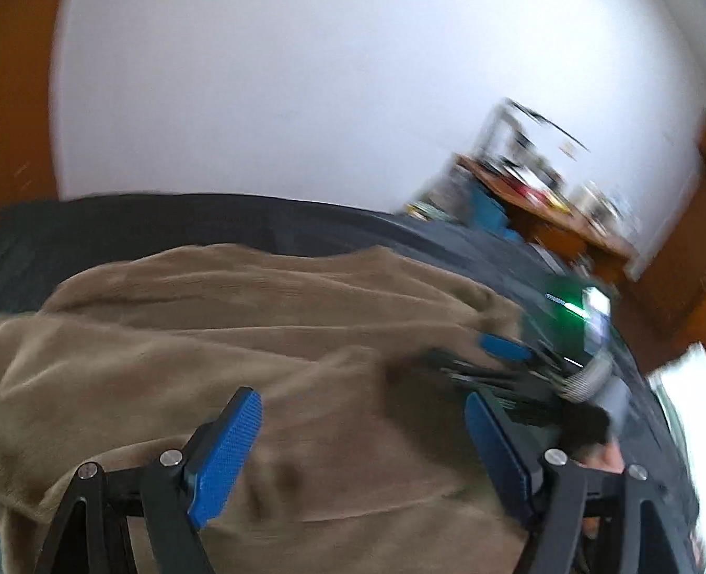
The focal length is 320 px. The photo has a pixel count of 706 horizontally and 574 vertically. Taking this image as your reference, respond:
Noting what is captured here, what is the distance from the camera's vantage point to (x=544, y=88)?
4.347 ft

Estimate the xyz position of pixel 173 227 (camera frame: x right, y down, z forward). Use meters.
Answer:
(-0.242, -0.083, 0.391)

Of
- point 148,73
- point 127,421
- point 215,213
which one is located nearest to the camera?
point 127,421

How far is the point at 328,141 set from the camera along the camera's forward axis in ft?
4.787

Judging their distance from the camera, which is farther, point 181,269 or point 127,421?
point 181,269

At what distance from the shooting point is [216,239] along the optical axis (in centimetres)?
39.3

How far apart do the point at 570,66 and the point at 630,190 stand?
1.308 metres

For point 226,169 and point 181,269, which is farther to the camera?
point 226,169

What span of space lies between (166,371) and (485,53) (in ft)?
5.692

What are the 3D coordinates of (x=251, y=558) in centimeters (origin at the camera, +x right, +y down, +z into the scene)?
(-6.3, 15.9, 13.7)

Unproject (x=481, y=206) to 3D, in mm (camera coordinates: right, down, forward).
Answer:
(590, -382, 1409)

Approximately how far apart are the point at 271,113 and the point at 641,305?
12.668 ft

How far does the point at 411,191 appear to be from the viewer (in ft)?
5.594

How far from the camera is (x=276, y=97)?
127.1 cm

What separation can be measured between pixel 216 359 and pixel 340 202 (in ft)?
5.079

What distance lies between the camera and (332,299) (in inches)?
12.93

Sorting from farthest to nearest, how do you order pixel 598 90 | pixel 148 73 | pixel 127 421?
pixel 598 90 > pixel 148 73 > pixel 127 421

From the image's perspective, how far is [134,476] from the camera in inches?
2.43

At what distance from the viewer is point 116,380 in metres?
0.186

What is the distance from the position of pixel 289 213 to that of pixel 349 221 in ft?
0.314

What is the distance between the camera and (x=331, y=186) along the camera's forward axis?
162.3 centimetres

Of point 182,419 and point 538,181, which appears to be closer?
point 182,419

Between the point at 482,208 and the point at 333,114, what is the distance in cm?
81.7
